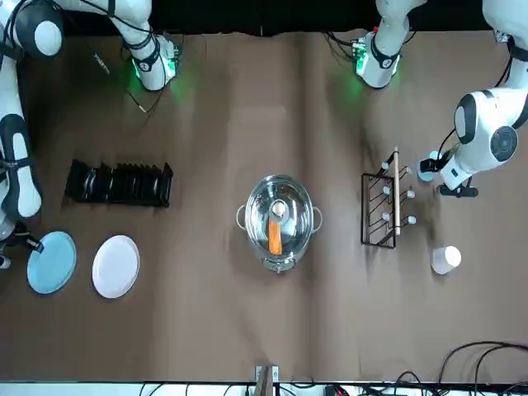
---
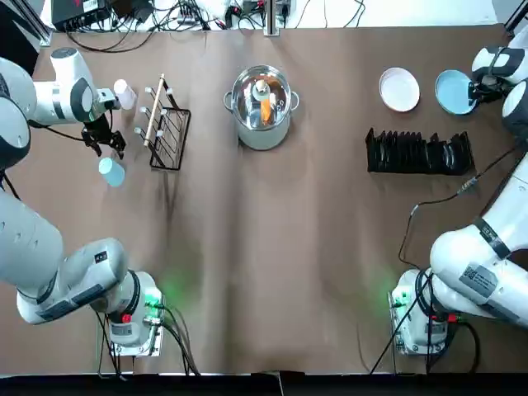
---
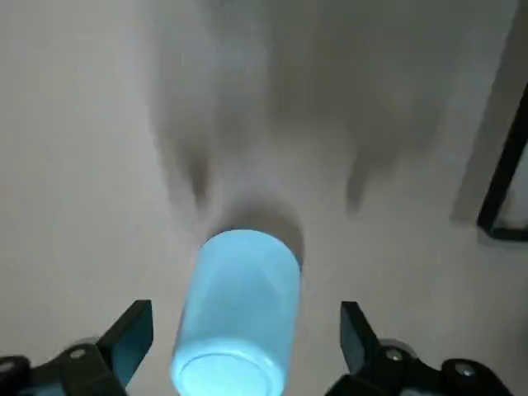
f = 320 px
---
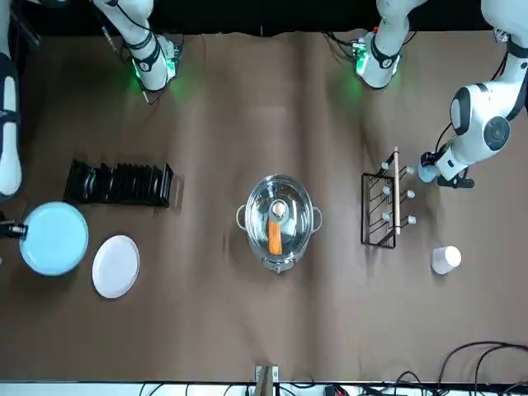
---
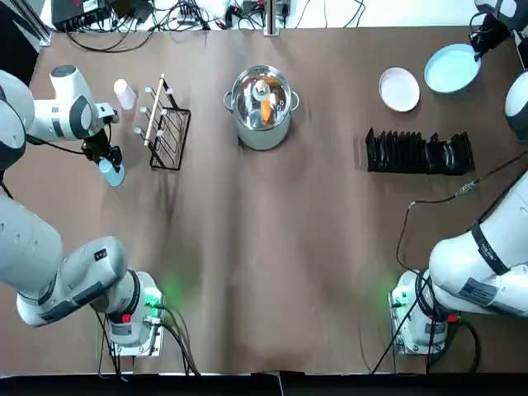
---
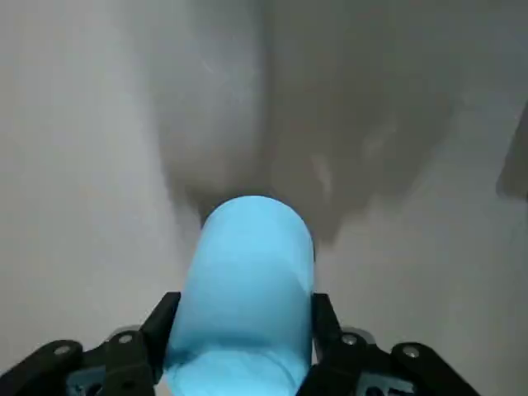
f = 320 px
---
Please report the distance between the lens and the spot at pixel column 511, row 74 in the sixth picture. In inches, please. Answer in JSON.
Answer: {"answer_in": 5.8}
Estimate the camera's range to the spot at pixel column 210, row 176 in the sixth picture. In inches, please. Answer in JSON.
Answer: {"answer_in": 7.0}
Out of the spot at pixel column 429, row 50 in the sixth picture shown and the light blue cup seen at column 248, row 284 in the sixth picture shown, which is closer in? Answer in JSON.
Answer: {"answer": "light blue cup seen at column 248, row 284 in the sixth picture shown"}
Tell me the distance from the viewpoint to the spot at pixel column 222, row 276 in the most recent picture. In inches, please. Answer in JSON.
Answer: {"answer_in": 4.9}
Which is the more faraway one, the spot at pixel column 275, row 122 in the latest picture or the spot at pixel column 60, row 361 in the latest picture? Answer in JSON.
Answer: {"answer": "spot at pixel column 275, row 122 in the latest picture"}
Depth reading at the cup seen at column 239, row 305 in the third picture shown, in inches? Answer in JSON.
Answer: {"answer_in": 6.0}
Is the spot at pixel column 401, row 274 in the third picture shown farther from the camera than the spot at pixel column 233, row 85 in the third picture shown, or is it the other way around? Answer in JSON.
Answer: {"answer": "spot at pixel column 401, row 274 in the third picture shown"}
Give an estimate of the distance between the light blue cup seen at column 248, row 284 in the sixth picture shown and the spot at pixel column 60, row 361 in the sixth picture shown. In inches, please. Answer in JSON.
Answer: {"answer_in": 2.5}
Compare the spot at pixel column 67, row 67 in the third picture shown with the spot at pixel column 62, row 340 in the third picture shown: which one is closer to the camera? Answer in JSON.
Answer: {"answer": "spot at pixel column 67, row 67 in the third picture shown"}
